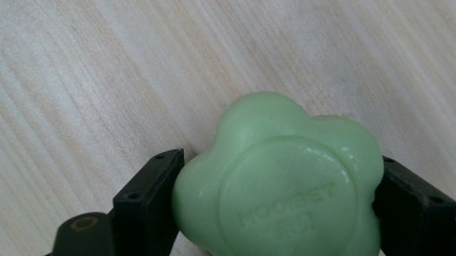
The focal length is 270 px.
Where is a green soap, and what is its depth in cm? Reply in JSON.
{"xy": [273, 195], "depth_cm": 6.4}
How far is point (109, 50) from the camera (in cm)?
10.1
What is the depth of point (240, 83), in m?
0.10
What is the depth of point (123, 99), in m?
0.10
